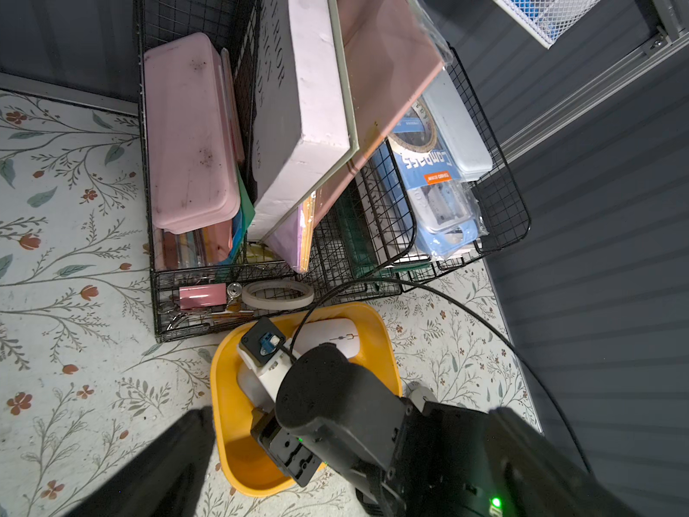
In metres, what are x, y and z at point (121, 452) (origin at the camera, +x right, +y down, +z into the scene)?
(-0.224, 0.182, 0.290)

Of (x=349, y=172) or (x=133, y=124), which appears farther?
(x=133, y=124)

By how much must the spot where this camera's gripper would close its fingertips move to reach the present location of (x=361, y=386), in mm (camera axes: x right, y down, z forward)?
(10, 16, 67)

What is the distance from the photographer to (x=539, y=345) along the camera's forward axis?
694 millimetres

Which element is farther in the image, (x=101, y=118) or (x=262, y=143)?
(x=101, y=118)

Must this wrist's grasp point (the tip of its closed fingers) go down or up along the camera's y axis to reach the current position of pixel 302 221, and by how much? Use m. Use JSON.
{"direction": "up", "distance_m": 0.087}

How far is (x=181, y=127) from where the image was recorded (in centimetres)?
29.7

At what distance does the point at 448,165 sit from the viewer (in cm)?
33.5

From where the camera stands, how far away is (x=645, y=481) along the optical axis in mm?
549

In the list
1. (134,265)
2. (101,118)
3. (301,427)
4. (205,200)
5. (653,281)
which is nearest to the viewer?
(301,427)

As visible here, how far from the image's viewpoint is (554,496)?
6.6cm

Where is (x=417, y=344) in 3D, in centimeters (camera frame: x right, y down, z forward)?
(13.4, 14.8, 53.1)

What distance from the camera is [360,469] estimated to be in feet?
0.57

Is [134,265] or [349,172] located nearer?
[349,172]

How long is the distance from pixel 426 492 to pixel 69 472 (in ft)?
1.06

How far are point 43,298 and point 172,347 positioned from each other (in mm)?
130

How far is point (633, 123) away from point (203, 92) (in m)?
0.73

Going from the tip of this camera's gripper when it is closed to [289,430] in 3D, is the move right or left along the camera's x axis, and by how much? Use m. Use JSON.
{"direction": "left", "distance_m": 0.032}

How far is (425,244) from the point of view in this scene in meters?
0.28

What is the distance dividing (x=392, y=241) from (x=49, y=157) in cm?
40.7

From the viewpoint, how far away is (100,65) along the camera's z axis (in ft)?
1.21

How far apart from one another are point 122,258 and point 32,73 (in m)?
0.25

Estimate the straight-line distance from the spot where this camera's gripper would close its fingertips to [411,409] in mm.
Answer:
110

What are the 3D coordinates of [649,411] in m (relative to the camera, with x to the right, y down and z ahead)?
(0.569, 0.267, 0.540)

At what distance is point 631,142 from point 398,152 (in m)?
0.55

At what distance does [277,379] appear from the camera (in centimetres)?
26.0

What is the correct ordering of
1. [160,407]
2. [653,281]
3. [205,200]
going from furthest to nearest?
[653,281]
[160,407]
[205,200]
